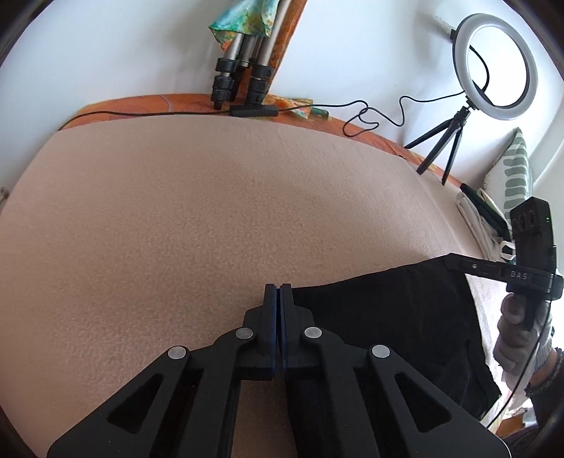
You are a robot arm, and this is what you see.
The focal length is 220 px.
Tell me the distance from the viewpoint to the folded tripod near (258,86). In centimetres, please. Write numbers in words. Twenty-five centimetres.
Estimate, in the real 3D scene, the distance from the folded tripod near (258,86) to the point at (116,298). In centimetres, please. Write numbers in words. Thirty centimetres.
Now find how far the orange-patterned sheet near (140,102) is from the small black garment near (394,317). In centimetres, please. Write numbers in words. Forty-two centimetres.
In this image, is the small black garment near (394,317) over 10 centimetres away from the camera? Yes.
